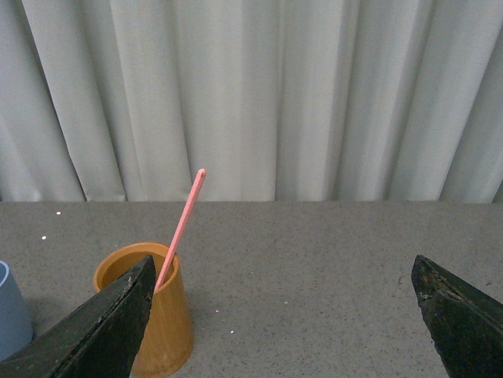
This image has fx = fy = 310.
Input: In the wrist camera's image, what's the vertical gap between the blue cup near (16,331) and the gripper's pointing direction? Tell me briefly.
Output: Estimate: 25cm down.
Input: Must the end effector translate rightward to align with the blue cup near (16,331)?
Output: nope
Input: Robot self-check: advance 6cm in gripper direction; still short of the blue cup near (16,331)?
Output: yep
